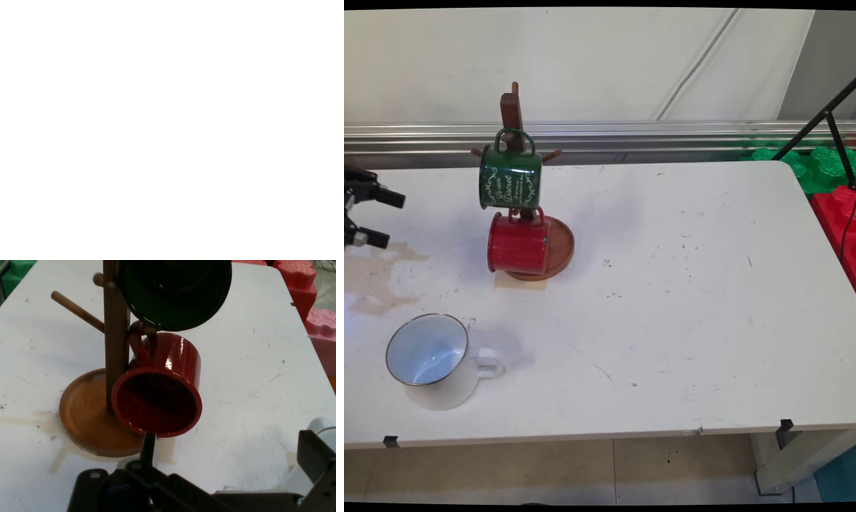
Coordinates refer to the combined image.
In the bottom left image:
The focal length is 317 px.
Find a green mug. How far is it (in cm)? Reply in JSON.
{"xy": [175, 292], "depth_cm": 33.0}
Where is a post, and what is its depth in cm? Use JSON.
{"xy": [115, 339], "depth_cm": 33.1}
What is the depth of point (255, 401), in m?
0.48
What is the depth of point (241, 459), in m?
0.41
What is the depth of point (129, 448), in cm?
38.7
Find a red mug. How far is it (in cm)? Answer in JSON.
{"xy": [160, 391], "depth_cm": 43.4}
